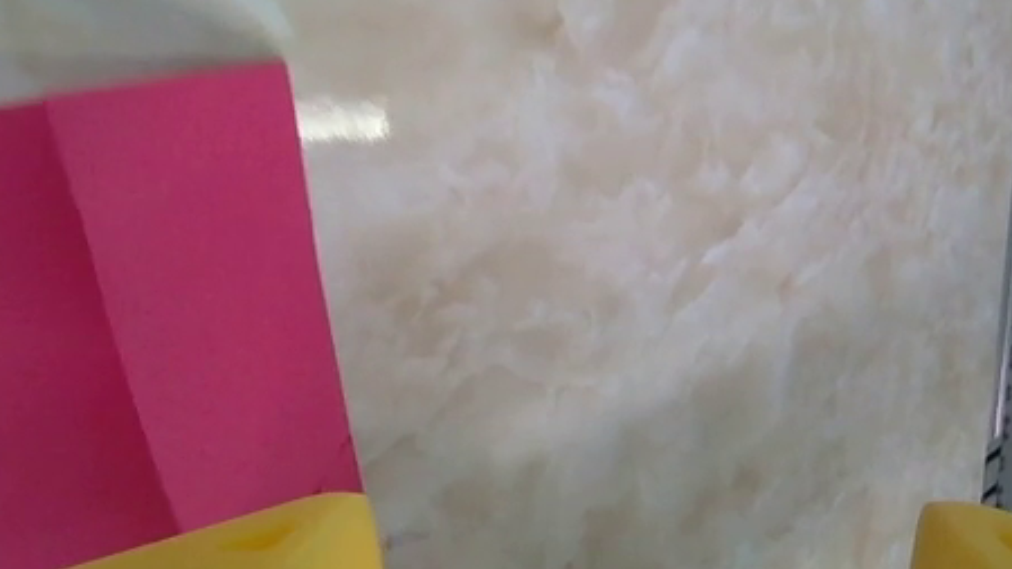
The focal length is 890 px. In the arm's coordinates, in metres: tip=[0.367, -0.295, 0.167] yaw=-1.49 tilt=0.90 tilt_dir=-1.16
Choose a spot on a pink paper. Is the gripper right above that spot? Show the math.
Pink paper: at (138, 376)
Going straight down, the gripper lands at: (126, 291)
Gap right in the picture ≈ 0.000 m
Gap up in the picture ≈ -0.019 m
Picture right, in the arm's axes = (cos(yaw), sin(yaw)) = (cos(-1.49), sin(-1.49)) = (0.081, -0.997)
Picture up, in the arm's axes = (-sin(yaw), cos(yaw)) = (0.997, 0.081)
Move = gap right × picture right + gap up × picture up = 0.000 × (0.081, -0.997) + (-0.019) × (0.997, 0.081) = (-0.019, -0.002) m
New position = tip + move = (0.367, -0.295) + (-0.019, -0.002) = (0.348, -0.297) m
Length of the move = √((-0.019)² + (-0.002)²) = 0.019 m
Lined up (within 0.02 m)? 0.019 < 0.02, so yes
